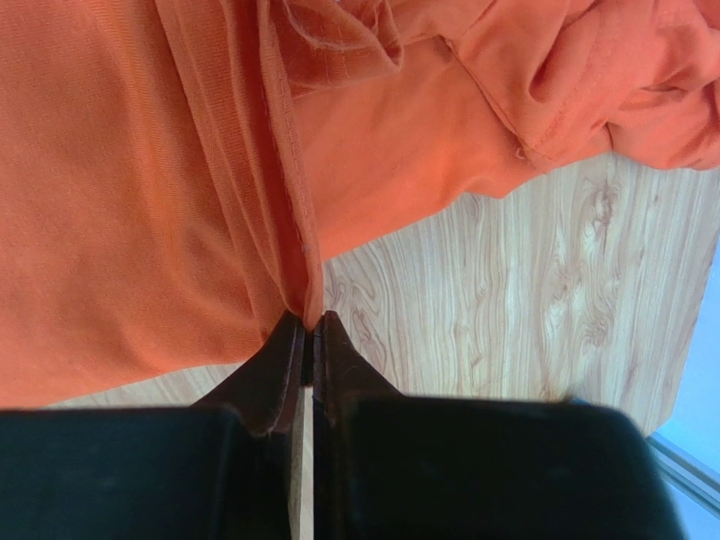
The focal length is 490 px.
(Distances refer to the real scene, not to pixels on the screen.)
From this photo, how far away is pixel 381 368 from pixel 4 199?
0.655 ft

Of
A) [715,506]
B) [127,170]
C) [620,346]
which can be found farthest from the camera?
[715,506]

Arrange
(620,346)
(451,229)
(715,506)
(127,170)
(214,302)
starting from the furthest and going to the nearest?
(715,506)
(620,346)
(451,229)
(214,302)
(127,170)

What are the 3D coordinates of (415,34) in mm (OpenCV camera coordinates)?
(20, -86, 179)

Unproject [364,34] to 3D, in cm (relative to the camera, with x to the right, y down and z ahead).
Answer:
(0.1, -7.7, 15.8)

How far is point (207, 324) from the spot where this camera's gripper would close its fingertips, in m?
0.049

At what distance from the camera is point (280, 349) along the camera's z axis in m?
0.108

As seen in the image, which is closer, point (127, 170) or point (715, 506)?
point (127, 170)

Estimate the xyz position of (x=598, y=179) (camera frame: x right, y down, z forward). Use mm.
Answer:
(143, -54, 307)

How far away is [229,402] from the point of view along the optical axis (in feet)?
0.259

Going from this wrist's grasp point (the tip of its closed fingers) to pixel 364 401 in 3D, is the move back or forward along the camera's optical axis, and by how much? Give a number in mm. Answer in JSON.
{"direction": "back", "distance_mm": 112}

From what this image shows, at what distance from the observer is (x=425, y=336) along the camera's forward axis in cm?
28.2

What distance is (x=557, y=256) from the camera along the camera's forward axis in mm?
320

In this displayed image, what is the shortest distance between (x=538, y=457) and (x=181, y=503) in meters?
0.024

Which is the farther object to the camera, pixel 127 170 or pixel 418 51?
pixel 418 51

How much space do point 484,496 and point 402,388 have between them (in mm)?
267

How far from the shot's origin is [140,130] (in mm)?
136

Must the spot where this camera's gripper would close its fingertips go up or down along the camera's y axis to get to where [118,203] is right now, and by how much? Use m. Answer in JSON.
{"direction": "up", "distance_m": 0.038}

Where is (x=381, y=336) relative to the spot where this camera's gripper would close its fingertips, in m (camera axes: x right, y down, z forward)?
(0.028, 0.019, 0.114)

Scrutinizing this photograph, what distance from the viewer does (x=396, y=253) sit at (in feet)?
0.793

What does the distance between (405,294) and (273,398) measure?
181 mm

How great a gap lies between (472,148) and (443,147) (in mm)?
14

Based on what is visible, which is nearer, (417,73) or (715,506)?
(417,73)

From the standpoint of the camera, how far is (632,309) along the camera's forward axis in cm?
41.0

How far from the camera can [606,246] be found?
1.136 ft

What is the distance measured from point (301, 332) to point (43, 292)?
9.2 cm

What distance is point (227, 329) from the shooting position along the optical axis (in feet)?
0.588
